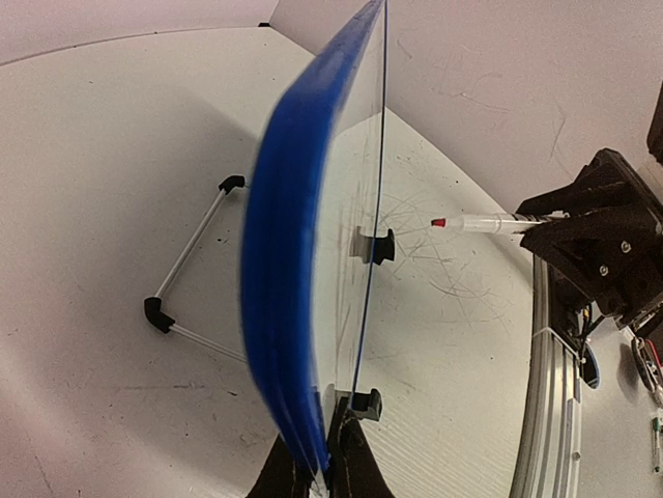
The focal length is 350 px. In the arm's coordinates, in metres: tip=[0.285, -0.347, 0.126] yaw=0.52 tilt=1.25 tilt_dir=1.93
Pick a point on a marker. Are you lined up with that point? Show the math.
Marker: pixel (505, 223)
Spot straight below the gripper: (227, 464)
Offset right in the image: about 0.077 m
Offset up in the image: about 0.086 m
Image right, in the arm's axes = (cos(yaw), sin(yaw)) = (cos(0.52), sin(0.52)) = (0.868, 0.497)
Image up, in the arm's axes = (-sin(yaw), cos(yaw)) = (-0.497, 0.868)
Move = offset right * image right + offset up * image up = 0.077 * (0.868, 0.497) + 0.086 * (-0.497, 0.868) = (0.024, 0.113) m
Goal = tip + move = (0.285, -0.347) + (0.024, 0.113) = (0.309, -0.234) m
Length of the move = sqrt(0.024^2 + 0.113^2) = 0.116 m
Lined up (within 0.02 m)? 0.116 >= 0.02, so no
